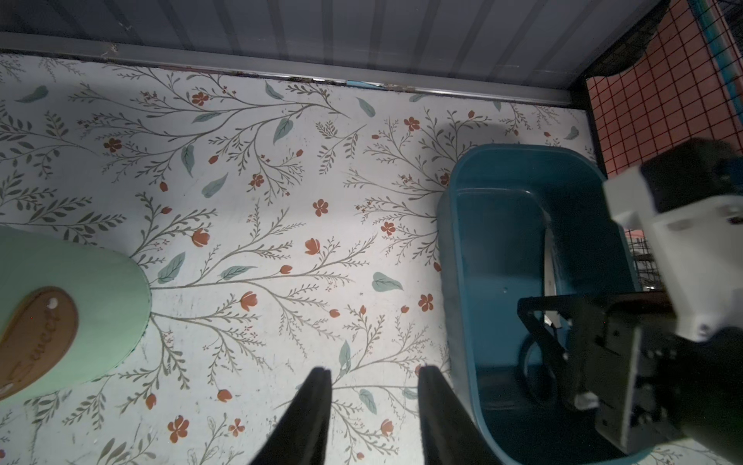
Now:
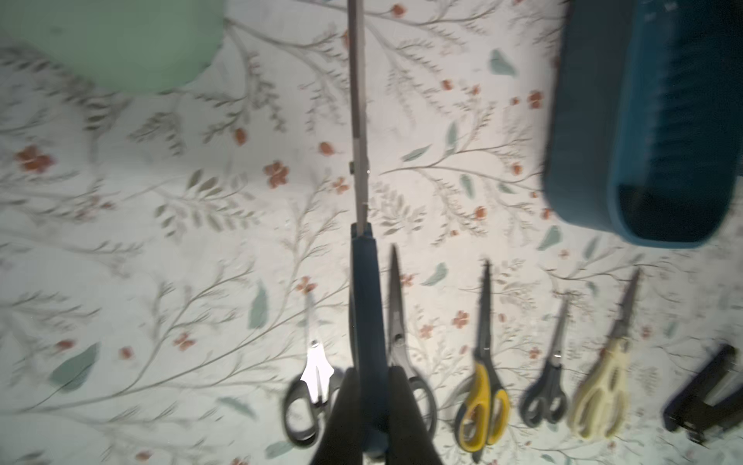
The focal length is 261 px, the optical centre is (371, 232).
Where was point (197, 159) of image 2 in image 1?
[113, 428]
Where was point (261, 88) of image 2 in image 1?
[171, 357]
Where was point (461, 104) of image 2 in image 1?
[351, 325]
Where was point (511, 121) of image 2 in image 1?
[404, 327]
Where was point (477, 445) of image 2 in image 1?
out of view
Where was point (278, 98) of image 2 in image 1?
[186, 361]
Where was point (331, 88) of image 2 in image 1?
[229, 342]
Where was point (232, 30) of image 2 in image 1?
[155, 318]
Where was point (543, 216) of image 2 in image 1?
hidden
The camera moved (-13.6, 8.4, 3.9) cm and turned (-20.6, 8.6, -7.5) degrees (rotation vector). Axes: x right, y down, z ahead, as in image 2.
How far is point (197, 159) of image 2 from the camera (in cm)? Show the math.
Match in image 1: (113, 428)
Lens distortion: small, but non-square pixels can throw off triangulation
Depth ≈ 16.8 cm
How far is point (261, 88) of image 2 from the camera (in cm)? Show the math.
Match in image 1: (171, 357)
Lens distortion: small, but non-square pixels can throw off triangulation
Depth ≈ 17.3 cm
